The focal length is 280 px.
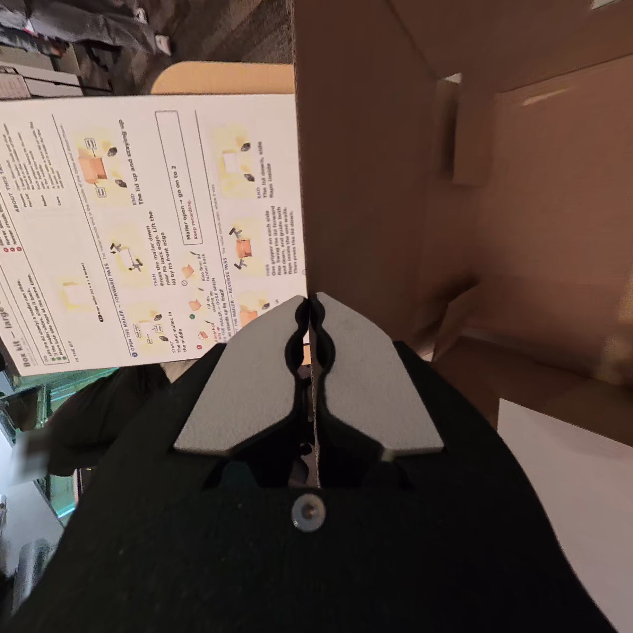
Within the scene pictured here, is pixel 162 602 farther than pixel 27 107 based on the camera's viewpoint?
No

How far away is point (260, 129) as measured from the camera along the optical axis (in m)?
0.290

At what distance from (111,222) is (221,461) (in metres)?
0.338

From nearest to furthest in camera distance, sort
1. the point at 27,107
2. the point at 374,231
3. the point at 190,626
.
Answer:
the point at 190,626, the point at 374,231, the point at 27,107

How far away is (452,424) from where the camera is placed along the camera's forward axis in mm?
69

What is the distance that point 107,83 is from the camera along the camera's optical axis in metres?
3.667

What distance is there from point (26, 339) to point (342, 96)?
1.405 ft

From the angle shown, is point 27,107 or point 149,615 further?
point 27,107

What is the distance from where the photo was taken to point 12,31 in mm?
2348

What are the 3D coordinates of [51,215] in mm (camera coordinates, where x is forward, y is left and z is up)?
(291, 277, 106)

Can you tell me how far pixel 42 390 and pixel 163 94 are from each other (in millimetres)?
6704

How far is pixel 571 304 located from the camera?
12.43 inches

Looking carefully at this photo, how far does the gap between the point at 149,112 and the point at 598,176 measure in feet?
1.446

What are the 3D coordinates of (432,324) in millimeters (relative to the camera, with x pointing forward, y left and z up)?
(320, -133, -10)

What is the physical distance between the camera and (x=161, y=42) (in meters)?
2.118

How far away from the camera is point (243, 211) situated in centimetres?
31.5

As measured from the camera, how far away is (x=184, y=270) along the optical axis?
32.6 cm

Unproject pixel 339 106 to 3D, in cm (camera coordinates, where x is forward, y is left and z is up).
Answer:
(13.3, -1.1, 9.9)

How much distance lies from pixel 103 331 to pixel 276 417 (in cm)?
36.6

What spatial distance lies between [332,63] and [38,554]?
22.380 ft

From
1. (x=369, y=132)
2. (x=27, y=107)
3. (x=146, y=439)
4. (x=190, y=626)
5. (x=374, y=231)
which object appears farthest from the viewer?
(x=27, y=107)

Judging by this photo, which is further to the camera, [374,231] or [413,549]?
[374,231]

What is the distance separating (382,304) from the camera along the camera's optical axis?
21.2cm
